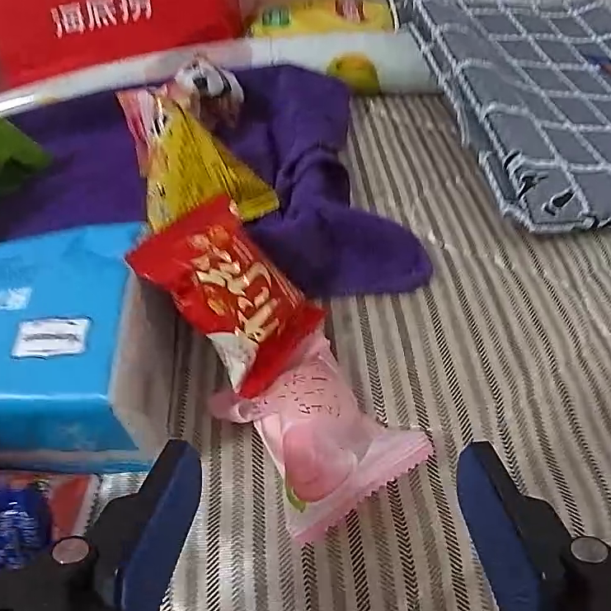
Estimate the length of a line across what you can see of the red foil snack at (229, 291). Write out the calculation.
Actual size ≈ 6.9 cm
Edges: (171, 223), (289, 361)
Size in the image = √((289 - 171)² + (361 - 223)²) = 182 px
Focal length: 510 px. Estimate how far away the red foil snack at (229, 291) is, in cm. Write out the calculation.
Depth = focal length × actual size / size in the image = 510 × 6.9 / 182 = 19.3 cm
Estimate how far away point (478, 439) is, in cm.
18.3
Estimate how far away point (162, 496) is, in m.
0.09
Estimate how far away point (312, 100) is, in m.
0.32
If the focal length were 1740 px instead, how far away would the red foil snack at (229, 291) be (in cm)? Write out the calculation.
Depth = focal length × actual size / size in the image = 1740 × 6.9 / 182 = 66.0 cm
